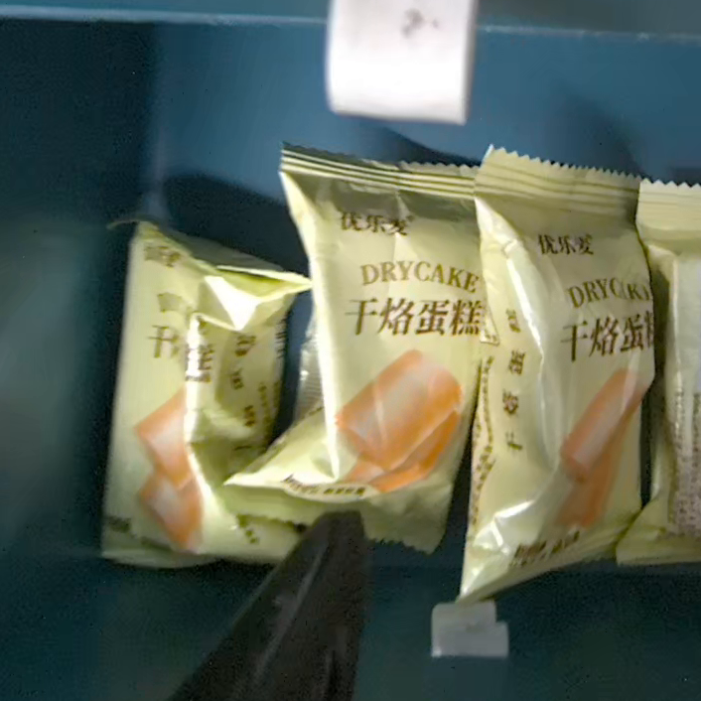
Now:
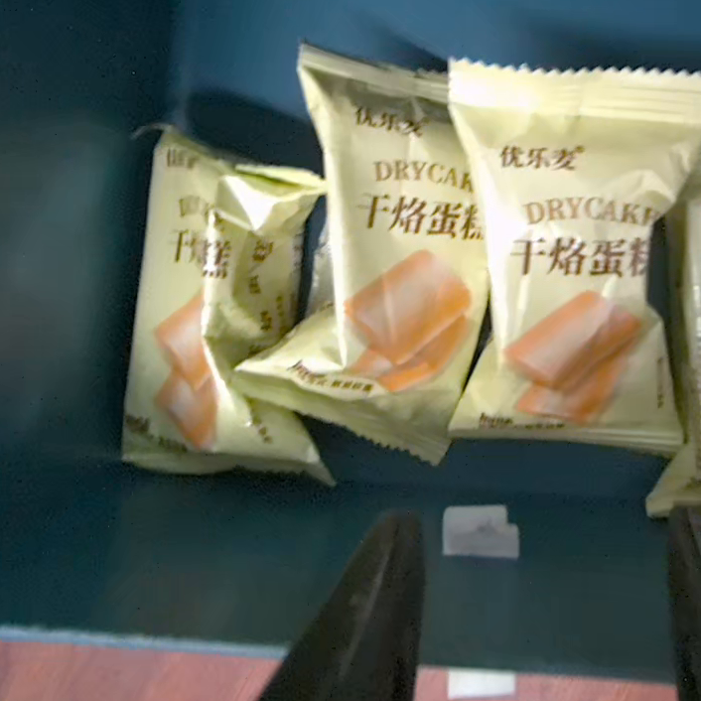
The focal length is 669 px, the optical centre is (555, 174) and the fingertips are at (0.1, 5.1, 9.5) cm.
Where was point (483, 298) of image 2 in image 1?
[471, 391]
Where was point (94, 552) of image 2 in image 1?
[81, 665]
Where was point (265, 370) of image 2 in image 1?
[256, 483]
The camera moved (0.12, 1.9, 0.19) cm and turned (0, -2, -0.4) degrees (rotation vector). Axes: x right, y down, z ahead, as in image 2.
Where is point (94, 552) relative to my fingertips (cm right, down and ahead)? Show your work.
In image 1: (81, 665)
Lens distortion: small
Without the rotation = (81, 665) rotated by (0, 2, 0.4) degrees = (112, 650)
Parallax in y = 650 - 552 = 98 px
Pixels from centre = 650 - 174 = 476 px
Depth = (focal length × move down - pixels from centre × move ahead) / parallax = (669 × 1.9 - 476 × 0.19) / 98 = (1271.1 - 90.44) / 98 = 1180.66 / 98 = 12.0 cm
Right of the camera ≈ -8.3 cm
Down from the camera ≈ 6.4 cm
From the fingertips = (right, down, depth) - fingertips = (-8.3, 6.4, 12.0) - (0.1, 5.1, 9.5) = (-8.4, 1.3, 2.5) cm
Is that point where the fingertips would close? no
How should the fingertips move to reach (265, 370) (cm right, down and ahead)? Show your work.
In image 1: (256, 483)
Lens distortion: small, but non-square pixels can throw off triangulation
Depth ≈ 13.8 cm
Right of the camera ≈ -6.0 cm
Down from the camera ≈ 3.8 cm
From the fingertips = (right, down, depth) - fingertips = (-6.0, 3.8, 13.8) - (0.1, 5.1, 9.5) = (-6.1, -1.3, 4.3) cm
Is that point where the fingertips would close? no
